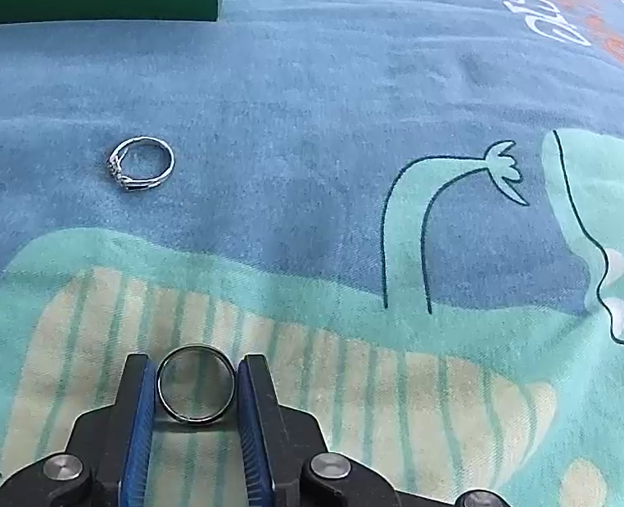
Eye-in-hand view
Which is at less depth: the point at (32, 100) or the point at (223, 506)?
point at (223, 506)
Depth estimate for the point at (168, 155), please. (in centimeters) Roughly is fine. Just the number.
15
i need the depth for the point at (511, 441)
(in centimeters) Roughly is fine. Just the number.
11
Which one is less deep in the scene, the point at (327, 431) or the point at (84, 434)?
point at (84, 434)
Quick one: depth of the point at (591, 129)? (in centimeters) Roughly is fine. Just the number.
19
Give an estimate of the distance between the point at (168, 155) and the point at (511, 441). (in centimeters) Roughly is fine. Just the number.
13
